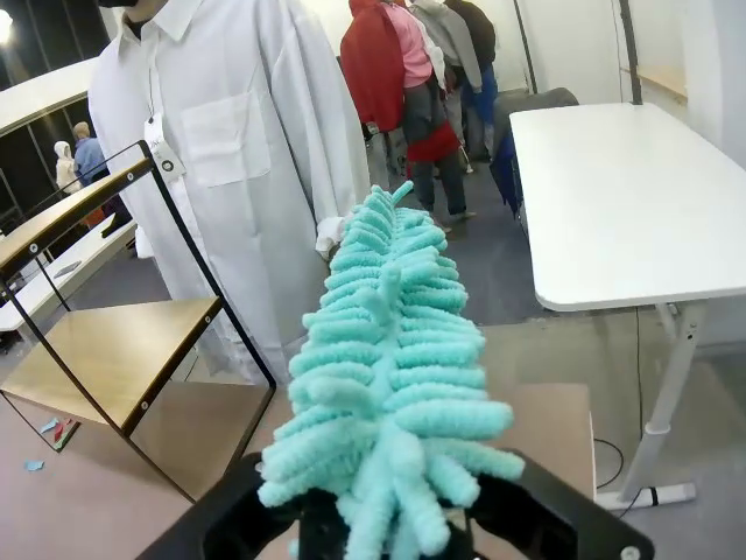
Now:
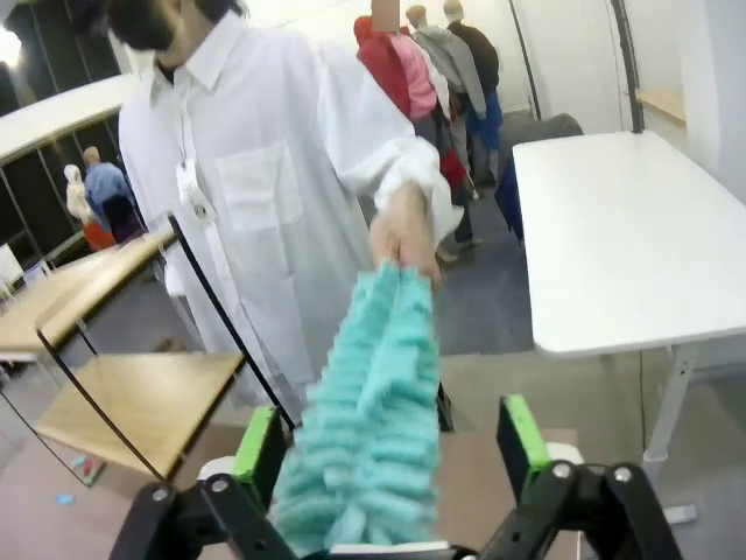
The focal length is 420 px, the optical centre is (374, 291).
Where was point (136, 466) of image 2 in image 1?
[96, 418]
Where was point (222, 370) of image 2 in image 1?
[192, 314]
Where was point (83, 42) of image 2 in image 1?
[74, 20]
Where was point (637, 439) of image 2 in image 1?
[635, 415]
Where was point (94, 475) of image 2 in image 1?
[65, 439]
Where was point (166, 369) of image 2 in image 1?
[135, 318]
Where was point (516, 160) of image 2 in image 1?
[514, 127]
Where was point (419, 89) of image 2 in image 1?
[414, 59]
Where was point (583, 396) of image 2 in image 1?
[579, 369]
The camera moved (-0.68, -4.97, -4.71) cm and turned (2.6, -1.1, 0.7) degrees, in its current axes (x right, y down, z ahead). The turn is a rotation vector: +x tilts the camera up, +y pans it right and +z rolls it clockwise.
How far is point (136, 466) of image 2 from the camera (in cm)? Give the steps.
Same point in image 1: (96, 418)
Lens distortion: too large to triangulate
Estimated depth ≈ 38.9 cm
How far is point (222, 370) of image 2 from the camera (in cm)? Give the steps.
Same point in image 1: (192, 314)
Lens distortion: too large to triangulate
Estimated depth ≈ 50.5 cm
